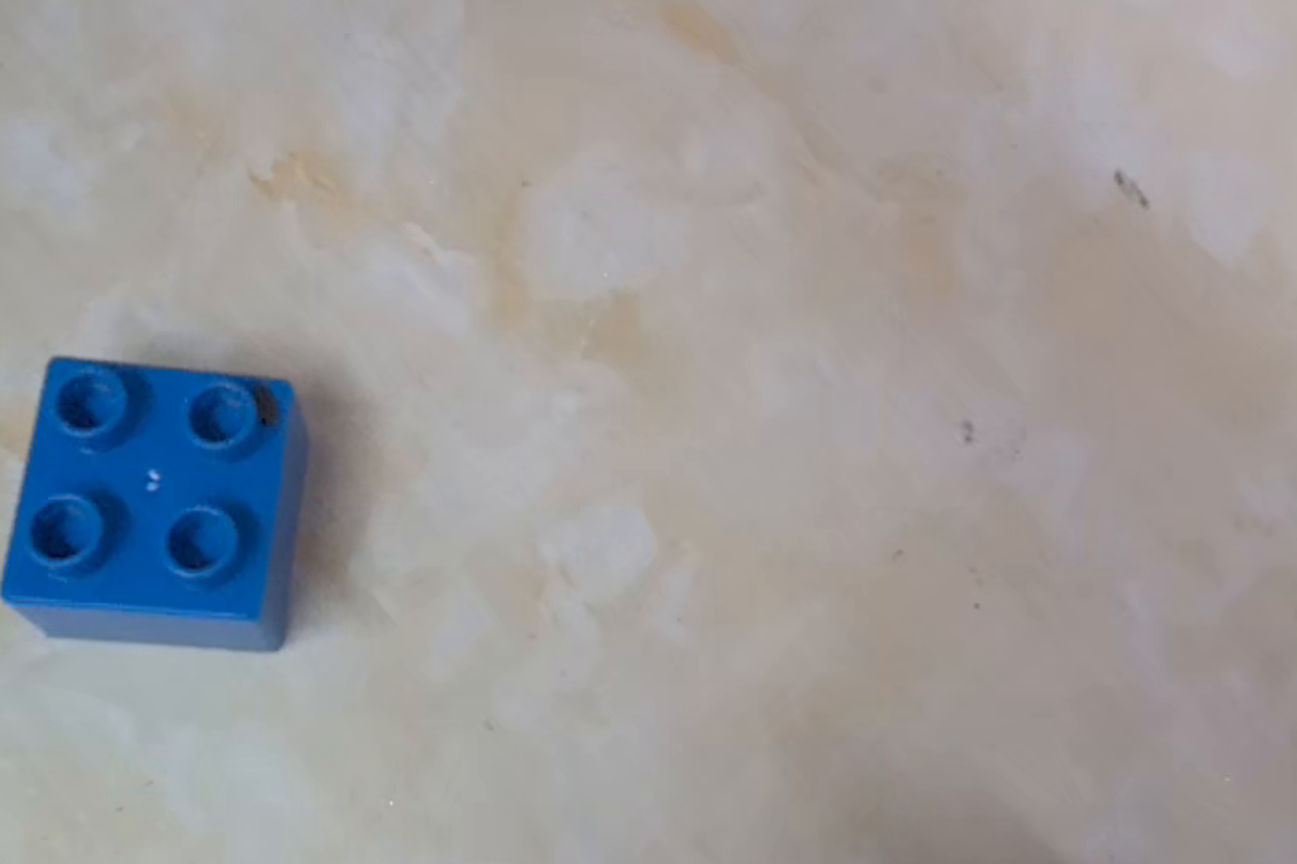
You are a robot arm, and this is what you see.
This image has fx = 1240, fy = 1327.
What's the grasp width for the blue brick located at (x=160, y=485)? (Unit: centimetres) 3.5 cm
